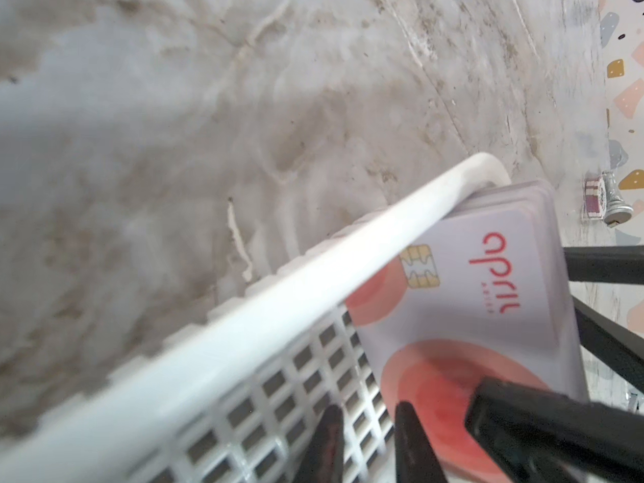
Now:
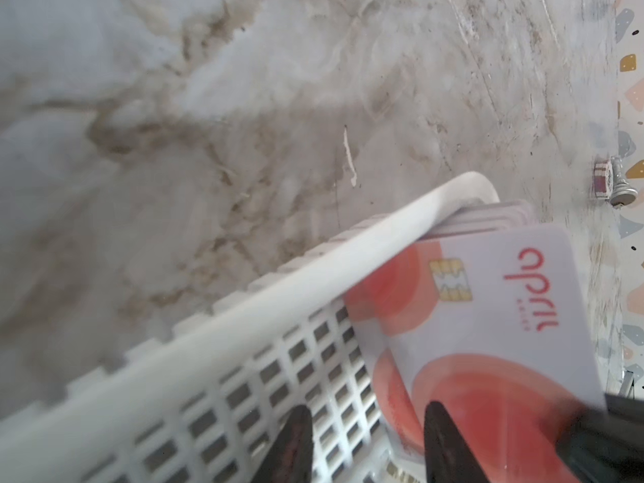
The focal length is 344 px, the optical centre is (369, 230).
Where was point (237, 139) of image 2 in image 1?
[3, 258]
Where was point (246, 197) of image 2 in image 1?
[28, 347]
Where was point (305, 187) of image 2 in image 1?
[156, 302]
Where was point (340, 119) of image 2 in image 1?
[219, 191]
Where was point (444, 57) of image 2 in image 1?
[389, 86]
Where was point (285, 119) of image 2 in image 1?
[110, 208]
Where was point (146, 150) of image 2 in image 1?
out of view
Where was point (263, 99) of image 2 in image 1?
[62, 185]
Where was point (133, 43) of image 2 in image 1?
out of view
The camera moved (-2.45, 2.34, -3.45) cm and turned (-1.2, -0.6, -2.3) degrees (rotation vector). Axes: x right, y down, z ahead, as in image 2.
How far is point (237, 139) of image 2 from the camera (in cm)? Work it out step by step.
Match in image 1: (3, 258)
Lens distortion: small
With the camera's turn undone = (3, 258) rotated by (1.2, 0.6, 2.3) degrees = (10, 236)
Shift in x = 10 - 237 = -227 px
Pixels from centre = 10 - 369 = -359 px
Depth = (focal length × move right - pixels from centre × move ahead) / shift = (344 × (-2.45) - (-359) × (-3.45)) / (-227) = (-842.8 - 1238.55) / (-227) = -2081.35 / (-227) = 9.2 cm
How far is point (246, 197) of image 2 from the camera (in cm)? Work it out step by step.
Match in image 1: (28, 347)
Lens distortion: small, but non-square pixels can throw off triangulation
Depth by eye ≈ 9.4 cm
